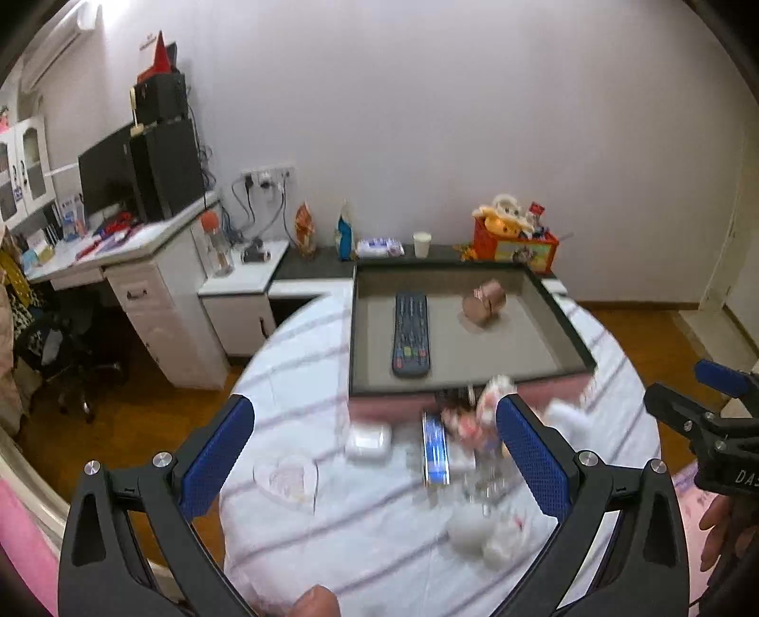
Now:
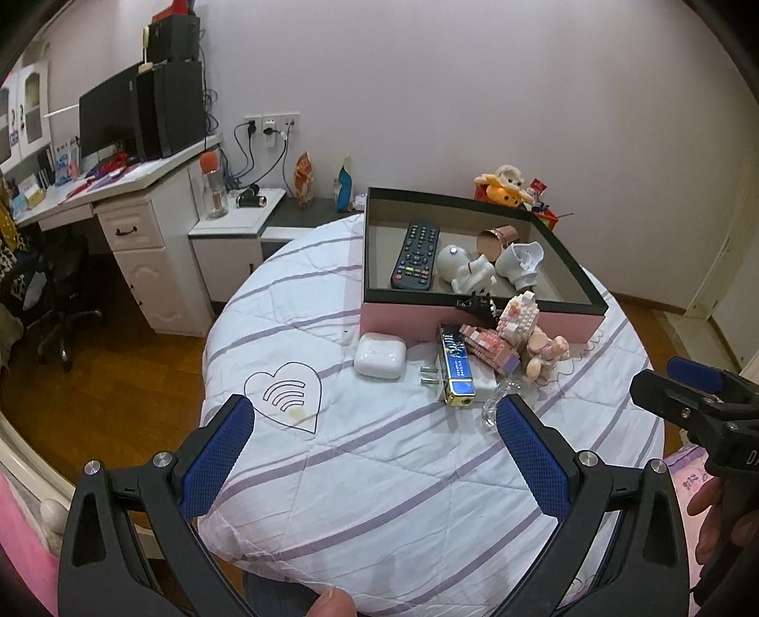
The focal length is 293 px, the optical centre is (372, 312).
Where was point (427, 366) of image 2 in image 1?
[412, 448]
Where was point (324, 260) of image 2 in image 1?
[317, 343]
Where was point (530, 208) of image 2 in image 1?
[530, 235]
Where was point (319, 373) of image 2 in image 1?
[315, 459]
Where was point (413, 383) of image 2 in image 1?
[399, 465]
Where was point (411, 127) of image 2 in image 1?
[404, 167]
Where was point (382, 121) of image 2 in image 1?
[375, 164]
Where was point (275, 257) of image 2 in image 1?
[273, 342]
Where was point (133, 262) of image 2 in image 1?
[146, 323]
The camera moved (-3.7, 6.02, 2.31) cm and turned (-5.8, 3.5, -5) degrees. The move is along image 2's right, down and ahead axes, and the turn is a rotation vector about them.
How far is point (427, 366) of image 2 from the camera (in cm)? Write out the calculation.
Same point in image 1: (412, 448)
Lens distortion: too large to triangulate
Depth: about 25.8 cm
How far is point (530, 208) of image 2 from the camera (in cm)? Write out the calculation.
Same point in image 1: (530, 235)
Lens distortion: too large to triangulate
Depth: about 105.1 cm
